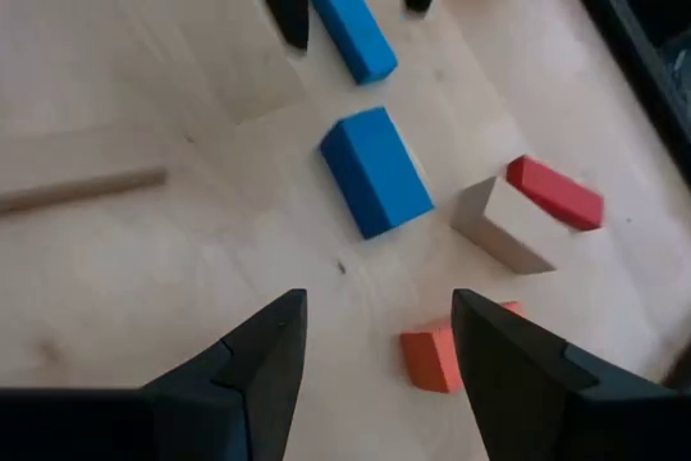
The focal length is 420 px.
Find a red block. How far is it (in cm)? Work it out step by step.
Position in the image: (555, 192)
Endpoints: (506, 169), (602, 219)
Size in the image = √((602 - 506)² + (219 - 169)²) = 108 px
True size ≈ 7.8 cm
Depth = focal length · true size / size in the image = 420 · 7.8 / 108 = 30.3 cm
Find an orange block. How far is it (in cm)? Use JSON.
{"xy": [439, 359], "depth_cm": 19.8}
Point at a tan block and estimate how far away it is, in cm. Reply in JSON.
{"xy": [504, 228], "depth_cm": 23.4}
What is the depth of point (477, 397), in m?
0.089
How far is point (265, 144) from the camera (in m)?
0.221
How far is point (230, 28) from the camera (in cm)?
22.9
